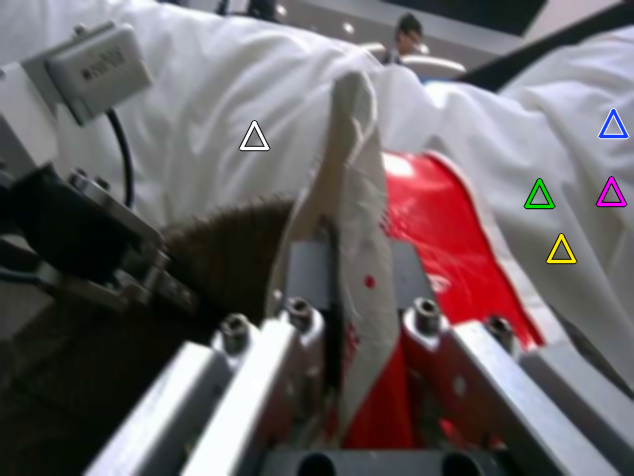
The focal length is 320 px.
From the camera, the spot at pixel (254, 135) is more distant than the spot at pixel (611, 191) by 9 cm.
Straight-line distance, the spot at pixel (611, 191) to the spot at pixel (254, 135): 30 cm.
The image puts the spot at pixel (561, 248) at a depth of 23 cm.
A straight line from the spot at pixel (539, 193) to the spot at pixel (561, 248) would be 3 cm long.
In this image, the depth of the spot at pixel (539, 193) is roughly 25 cm.
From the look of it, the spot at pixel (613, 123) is 24 cm from the camera.
